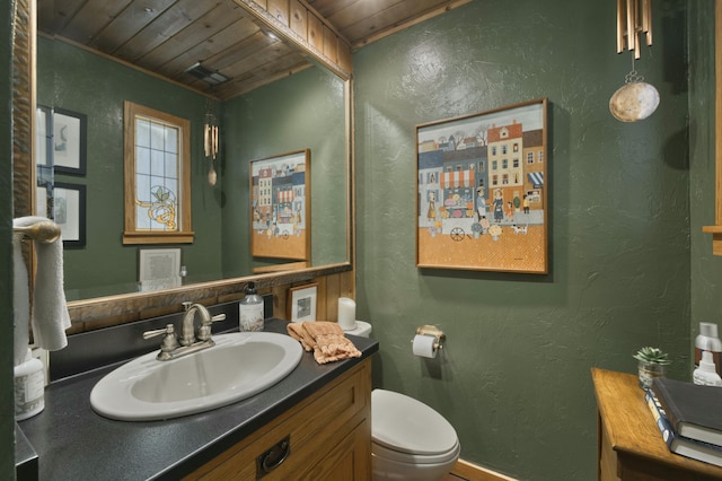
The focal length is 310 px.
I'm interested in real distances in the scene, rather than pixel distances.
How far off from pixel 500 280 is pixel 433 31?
1.34m

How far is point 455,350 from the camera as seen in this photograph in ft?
5.36

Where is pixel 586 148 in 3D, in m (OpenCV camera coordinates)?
(0.94, -0.39, 1.31)

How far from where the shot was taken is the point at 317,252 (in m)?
1.79

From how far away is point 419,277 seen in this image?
1.73m

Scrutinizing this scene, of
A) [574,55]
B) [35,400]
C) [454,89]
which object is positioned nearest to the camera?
[35,400]

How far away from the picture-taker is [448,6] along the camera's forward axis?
1.61m

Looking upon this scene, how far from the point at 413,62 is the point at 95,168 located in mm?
1547

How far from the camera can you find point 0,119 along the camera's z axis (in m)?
0.31

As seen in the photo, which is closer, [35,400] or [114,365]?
[35,400]

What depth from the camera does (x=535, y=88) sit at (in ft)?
4.62

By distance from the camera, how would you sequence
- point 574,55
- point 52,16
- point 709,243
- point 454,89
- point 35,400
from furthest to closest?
point 454,89 > point 574,55 > point 709,243 > point 52,16 > point 35,400

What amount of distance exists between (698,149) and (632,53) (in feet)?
1.48

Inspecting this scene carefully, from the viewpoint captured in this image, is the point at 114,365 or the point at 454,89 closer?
the point at 114,365

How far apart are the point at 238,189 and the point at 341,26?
1.18 metres

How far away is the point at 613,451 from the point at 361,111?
1862mm

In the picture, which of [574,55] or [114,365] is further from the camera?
[574,55]

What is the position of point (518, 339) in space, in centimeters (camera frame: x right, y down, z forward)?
(74, 46, 147)

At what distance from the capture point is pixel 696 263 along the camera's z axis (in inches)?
44.0

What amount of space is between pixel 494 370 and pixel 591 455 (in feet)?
1.53

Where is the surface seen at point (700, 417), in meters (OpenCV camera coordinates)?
(0.78, 0.40, 0.72)

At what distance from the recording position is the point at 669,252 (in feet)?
3.88

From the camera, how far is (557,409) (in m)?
1.38
